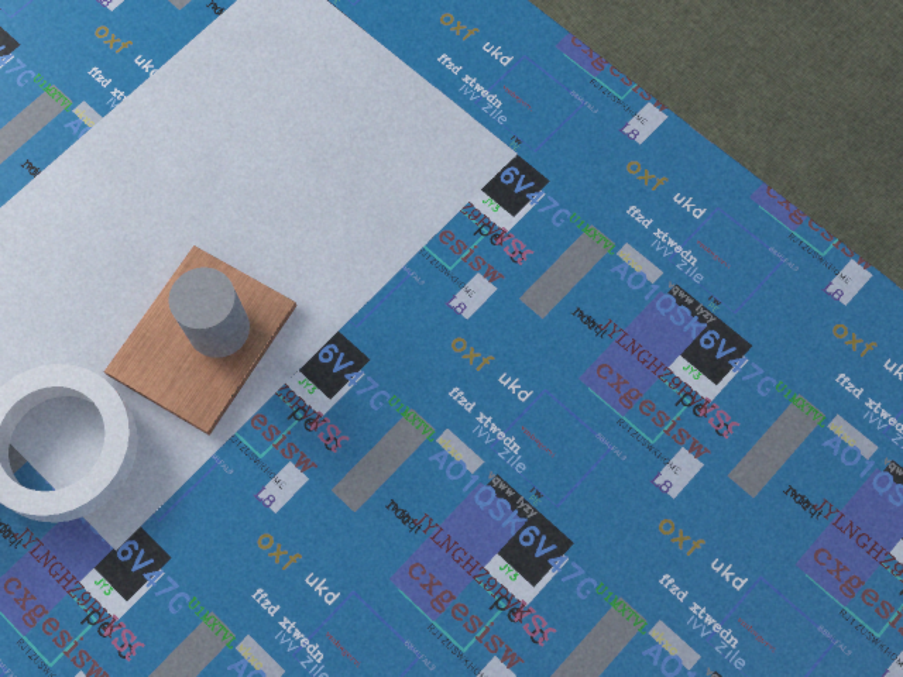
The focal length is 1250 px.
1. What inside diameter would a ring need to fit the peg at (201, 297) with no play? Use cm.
Approximately 5 cm.
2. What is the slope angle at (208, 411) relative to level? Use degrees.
Approximately 0°.
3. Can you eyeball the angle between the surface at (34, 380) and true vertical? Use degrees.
Approximately 90°.
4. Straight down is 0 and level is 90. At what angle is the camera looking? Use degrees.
Approximately 20°.
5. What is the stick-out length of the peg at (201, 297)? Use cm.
Approximately 6 cm.
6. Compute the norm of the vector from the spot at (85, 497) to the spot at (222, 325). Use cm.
Approximately 15 cm.
